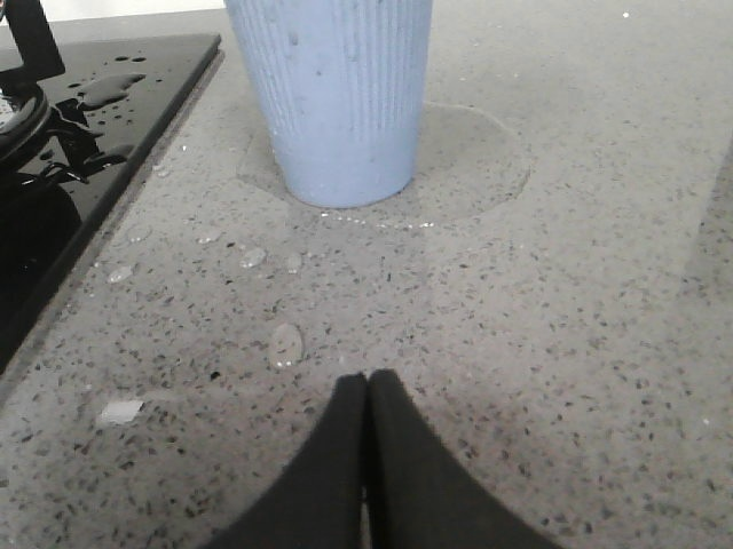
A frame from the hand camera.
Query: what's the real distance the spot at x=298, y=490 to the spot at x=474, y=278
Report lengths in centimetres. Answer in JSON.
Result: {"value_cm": 12.7}
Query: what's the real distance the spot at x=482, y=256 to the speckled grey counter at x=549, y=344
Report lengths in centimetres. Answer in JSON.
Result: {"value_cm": 4.5}
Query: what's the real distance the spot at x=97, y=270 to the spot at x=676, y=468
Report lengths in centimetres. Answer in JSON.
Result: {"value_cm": 19.1}
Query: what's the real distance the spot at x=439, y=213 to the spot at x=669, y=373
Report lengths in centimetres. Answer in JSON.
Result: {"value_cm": 10.1}
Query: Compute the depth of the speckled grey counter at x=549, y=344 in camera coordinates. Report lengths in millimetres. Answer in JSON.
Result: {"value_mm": 165}
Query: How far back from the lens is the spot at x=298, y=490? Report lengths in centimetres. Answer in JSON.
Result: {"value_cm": 7.3}
